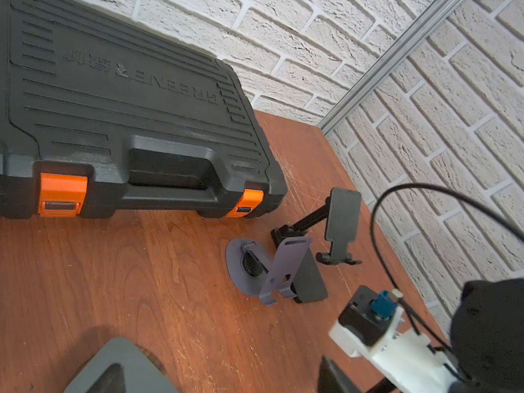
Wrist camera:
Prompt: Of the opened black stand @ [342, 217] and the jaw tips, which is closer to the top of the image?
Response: the opened black stand @ [342, 217]

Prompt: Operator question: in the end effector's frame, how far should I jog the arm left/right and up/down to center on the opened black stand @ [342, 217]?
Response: 6.4 inches to the right; 3.8 inches down

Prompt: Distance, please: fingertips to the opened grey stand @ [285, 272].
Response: 10.8 inches

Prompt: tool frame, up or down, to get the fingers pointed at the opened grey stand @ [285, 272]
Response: down

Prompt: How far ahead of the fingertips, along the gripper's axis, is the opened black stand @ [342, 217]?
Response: 10.9 inches

